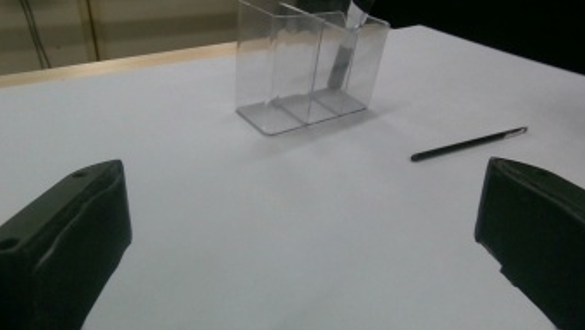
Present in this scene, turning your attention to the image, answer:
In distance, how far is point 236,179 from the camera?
26.4 cm

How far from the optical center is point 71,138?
11.00 inches

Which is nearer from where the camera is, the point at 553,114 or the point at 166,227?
the point at 166,227

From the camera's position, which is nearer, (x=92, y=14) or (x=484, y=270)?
(x=484, y=270)

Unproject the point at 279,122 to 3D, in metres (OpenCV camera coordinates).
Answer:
(-0.012, -0.036, 0.314)

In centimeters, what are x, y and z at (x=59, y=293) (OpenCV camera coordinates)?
(-4.0, 2.2, 6.2)

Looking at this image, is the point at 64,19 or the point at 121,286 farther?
the point at 64,19

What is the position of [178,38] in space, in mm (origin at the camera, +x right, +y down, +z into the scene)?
(-492, -543, 1546)

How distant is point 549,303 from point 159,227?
0.19 meters

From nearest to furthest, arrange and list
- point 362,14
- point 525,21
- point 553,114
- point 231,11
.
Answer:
point 362,14
point 553,114
point 525,21
point 231,11

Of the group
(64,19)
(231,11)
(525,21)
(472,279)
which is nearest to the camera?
(472,279)

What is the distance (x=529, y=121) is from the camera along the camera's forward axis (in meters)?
0.40

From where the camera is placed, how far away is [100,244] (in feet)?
0.24

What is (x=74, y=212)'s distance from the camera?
67 mm

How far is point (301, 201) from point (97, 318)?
0.14 m

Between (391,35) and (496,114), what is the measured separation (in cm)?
27.3

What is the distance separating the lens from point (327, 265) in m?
0.21

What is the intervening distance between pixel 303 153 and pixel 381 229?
0.09 metres

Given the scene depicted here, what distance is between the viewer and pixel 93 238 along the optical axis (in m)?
0.07

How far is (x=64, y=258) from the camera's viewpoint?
63 mm

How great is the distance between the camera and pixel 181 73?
403 millimetres

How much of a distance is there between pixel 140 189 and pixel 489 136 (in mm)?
302

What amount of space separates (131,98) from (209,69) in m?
0.11
